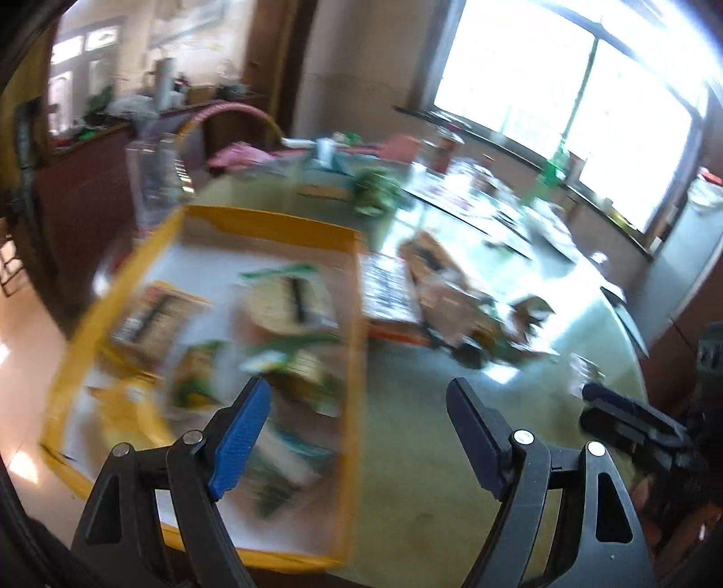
In this photo, of the spot at pixel (x=225, y=221) and the spot at pixel (x=276, y=82), the more distant one is the spot at pixel (x=276, y=82).
Between the spot at pixel (x=232, y=143) and the spot at pixel (x=213, y=230), the one lying at greater depth is the spot at pixel (x=232, y=143).
The spot at pixel (x=304, y=97) sits 143.5 cm from the camera.
Measured from the camera, the spot at pixel (x=440, y=206) is 53.8 cm away.
